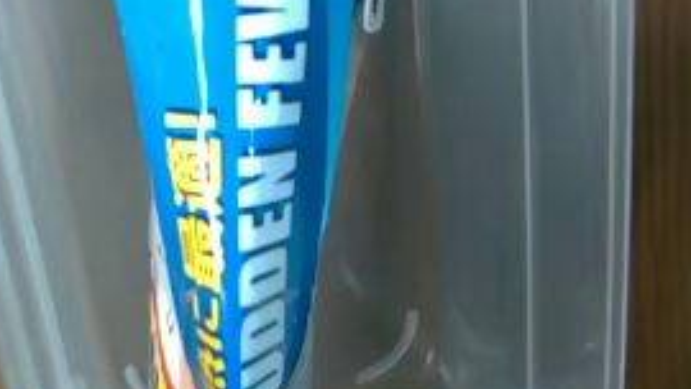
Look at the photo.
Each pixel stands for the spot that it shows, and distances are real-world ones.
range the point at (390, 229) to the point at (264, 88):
0.21 m
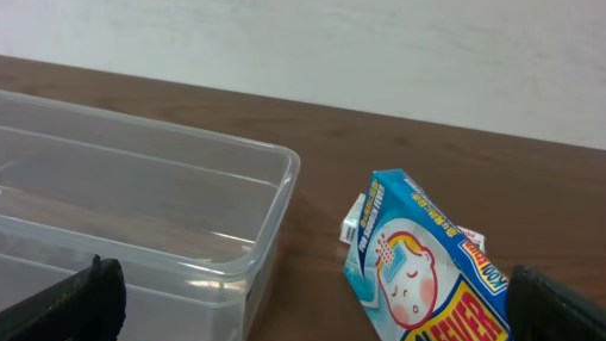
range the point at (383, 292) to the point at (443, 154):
0.30 m
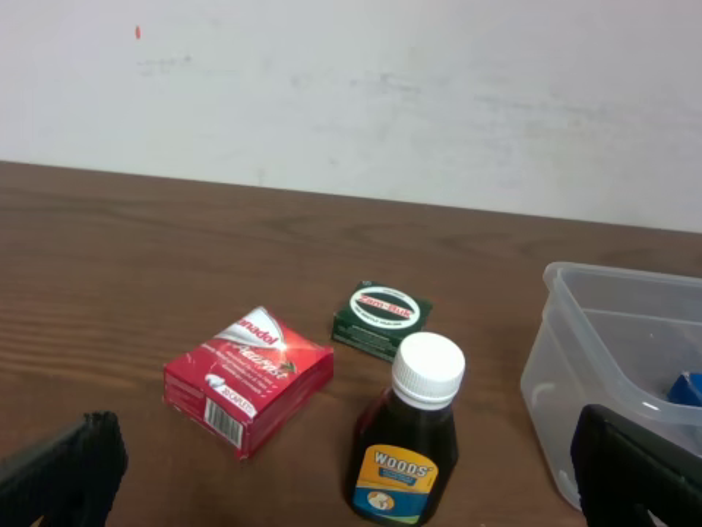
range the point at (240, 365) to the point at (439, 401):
0.13 m
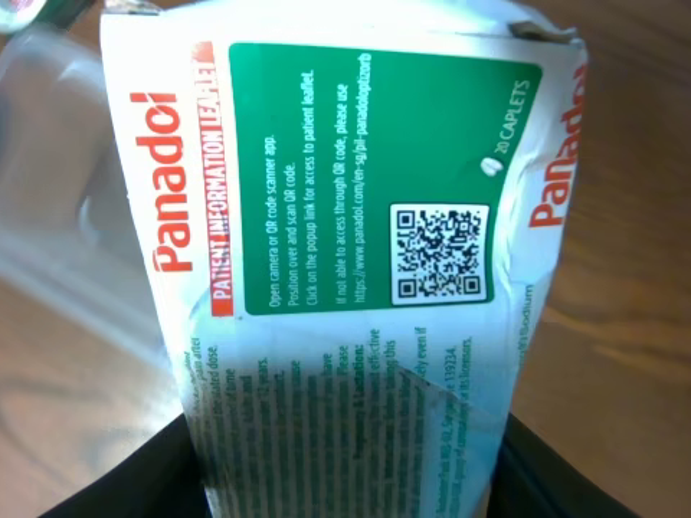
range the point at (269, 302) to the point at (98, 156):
0.36 m
